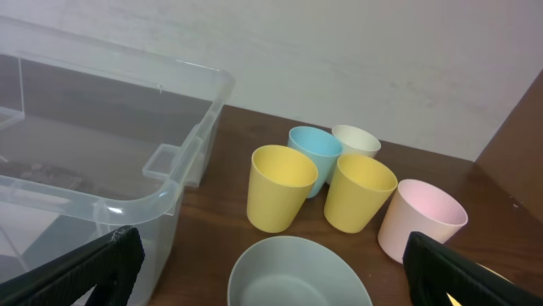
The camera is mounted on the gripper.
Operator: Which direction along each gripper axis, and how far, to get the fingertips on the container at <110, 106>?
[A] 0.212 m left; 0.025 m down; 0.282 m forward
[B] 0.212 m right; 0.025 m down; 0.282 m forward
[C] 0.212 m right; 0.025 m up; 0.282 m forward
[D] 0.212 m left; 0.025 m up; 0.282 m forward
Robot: [A] 0.212 m left; 0.025 m down; 0.282 m forward
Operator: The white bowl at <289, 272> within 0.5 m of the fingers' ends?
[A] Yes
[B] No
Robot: [A] Yes
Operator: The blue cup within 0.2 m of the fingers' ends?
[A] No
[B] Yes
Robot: [A] No
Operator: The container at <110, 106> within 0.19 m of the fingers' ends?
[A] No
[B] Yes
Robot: [A] No
